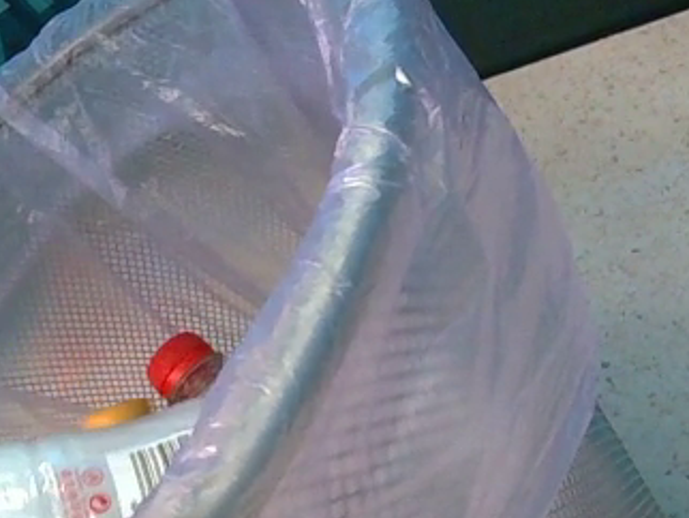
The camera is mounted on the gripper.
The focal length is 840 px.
Give the depth of the bottle located at <54, 510> relative to the camera. In cm, please. Format: JSON
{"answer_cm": 22.2}
When you look at this photo, can you tell me which of the two, the surface at <536, 52> or the surface at <138, 290>, is positioned farther away from the camera that took it? Format: JSON
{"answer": "surface at <536, 52>"}
What is the Euclidean distance between the bottle located at <54, 510> and the surface at <161, 65>? In cm, please. Format: JSON
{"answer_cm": 14.5}
I'd like the distance from the camera to the surface at <161, 65>. In cm, please. Format: JSON
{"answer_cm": 27.4}
How far is the surface at <536, 255> from me, looking through this camera? In cm, please. Format: JSON
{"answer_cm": 16.3}
Judging from the image, how far is the surface at <536, 52> from the surface at <514, 461>? In cm, please. Format: JSON
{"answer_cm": 50.6}
Can you tell me which is farther away, the surface at <514, 461> or the surface at <1, 305>? Format: JSON
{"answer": "surface at <1, 305>"}
The surface at <138, 290> to the surface at <1, 305>, how far? In cm, please. Format: JSON
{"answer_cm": 5.6}
